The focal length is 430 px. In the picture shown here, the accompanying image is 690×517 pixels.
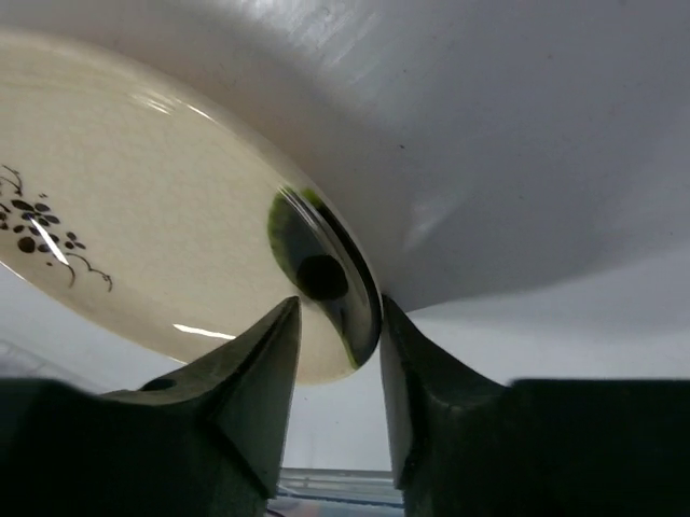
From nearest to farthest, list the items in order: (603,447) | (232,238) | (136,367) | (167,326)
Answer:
(603,447) < (232,238) < (167,326) < (136,367)

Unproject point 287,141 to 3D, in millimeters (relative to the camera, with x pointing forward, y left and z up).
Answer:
(104, 16, 28)

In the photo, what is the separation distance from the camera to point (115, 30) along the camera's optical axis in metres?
0.09

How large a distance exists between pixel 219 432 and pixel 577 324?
4.31 inches

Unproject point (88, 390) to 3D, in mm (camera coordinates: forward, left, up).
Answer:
(372, 235, -119)

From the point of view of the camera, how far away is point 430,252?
12.1 cm

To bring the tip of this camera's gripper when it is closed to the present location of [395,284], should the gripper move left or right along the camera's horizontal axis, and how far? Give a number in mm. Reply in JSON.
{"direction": "right", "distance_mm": 19}

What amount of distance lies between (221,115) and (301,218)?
33mm

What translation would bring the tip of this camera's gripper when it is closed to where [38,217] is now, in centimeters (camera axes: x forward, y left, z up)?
(0.3, 10.9, 3.3)

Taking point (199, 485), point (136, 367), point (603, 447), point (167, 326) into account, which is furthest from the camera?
point (136, 367)

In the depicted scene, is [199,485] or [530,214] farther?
[530,214]

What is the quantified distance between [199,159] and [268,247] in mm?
34

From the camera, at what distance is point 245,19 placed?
84 mm

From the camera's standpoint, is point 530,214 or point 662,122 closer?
point 662,122

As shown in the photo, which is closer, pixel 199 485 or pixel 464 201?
pixel 199 485

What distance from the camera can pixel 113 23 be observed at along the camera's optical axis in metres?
0.09

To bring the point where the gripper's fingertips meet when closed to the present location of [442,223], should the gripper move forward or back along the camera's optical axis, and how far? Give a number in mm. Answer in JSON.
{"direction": "back", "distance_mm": 37}

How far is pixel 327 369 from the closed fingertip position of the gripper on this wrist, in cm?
2.8

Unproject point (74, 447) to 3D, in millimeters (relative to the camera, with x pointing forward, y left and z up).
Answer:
(38, 26, -18)

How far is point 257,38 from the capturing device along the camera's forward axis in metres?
0.09

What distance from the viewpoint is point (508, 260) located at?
11.6cm

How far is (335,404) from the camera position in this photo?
235 mm

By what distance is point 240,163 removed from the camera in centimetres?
10.8

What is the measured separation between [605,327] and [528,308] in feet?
0.08

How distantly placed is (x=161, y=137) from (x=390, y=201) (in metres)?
0.06

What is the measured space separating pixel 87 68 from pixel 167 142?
23 mm

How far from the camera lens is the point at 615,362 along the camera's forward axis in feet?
0.46
